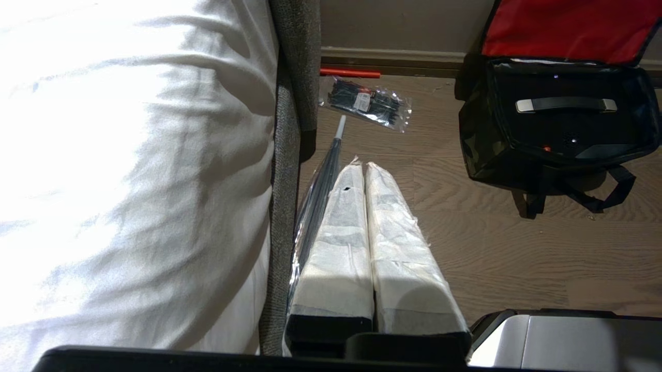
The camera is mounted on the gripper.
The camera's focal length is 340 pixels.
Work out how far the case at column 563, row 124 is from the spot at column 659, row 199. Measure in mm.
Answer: Just about 328 mm.
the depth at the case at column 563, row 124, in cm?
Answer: Maybe 65.3 cm.
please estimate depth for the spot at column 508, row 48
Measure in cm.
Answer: I'd estimate 68.5 cm.
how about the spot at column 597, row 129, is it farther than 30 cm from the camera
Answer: Yes.
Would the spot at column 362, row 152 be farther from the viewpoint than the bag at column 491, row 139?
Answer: Yes.
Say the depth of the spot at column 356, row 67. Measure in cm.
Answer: The depth is 84.6 cm.
